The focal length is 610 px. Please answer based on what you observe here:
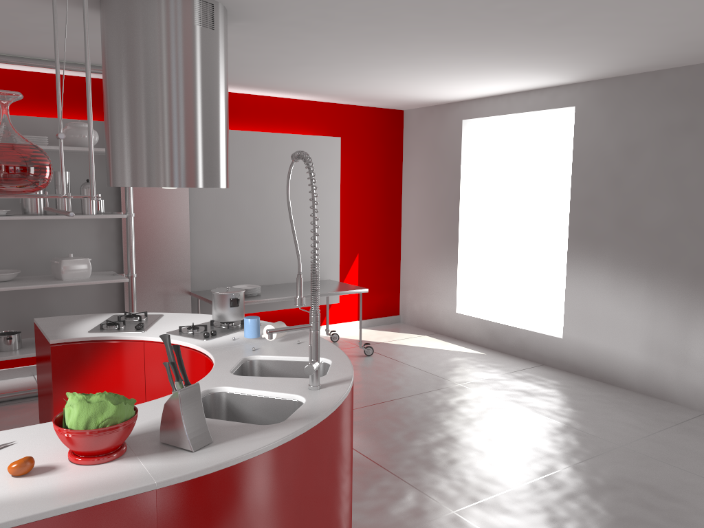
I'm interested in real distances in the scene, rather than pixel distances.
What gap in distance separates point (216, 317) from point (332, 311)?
3.75m

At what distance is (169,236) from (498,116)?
3444mm

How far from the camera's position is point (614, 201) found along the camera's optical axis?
513 cm

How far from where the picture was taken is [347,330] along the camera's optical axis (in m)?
7.18

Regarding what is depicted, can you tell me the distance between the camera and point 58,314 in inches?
202

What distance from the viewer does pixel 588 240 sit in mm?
5356

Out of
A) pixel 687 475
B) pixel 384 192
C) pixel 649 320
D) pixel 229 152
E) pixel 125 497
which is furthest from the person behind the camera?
pixel 384 192

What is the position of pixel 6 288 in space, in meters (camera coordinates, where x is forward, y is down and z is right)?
(4.39, 0.18, -2.49)

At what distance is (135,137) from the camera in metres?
3.01

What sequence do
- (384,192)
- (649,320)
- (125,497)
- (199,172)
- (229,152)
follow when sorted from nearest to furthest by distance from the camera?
1. (125,497)
2. (199,172)
3. (649,320)
4. (229,152)
5. (384,192)

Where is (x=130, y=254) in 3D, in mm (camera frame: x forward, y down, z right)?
(5084, -77, -1849)

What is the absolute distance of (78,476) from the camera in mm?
1636

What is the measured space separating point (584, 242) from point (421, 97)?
2237mm

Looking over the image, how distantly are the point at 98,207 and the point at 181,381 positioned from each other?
11.6 ft

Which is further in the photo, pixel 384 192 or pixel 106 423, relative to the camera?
pixel 384 192

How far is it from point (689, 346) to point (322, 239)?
140 inches

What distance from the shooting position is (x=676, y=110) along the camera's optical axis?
4.66 m

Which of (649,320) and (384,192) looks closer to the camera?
(649,320)

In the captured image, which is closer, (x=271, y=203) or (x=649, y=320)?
(x=649, y=320)

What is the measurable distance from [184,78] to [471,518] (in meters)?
2.64

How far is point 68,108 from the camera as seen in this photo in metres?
5.28

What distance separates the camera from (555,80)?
5.23 metres

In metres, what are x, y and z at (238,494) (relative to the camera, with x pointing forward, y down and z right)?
(1.78, 0.67, -0.33)
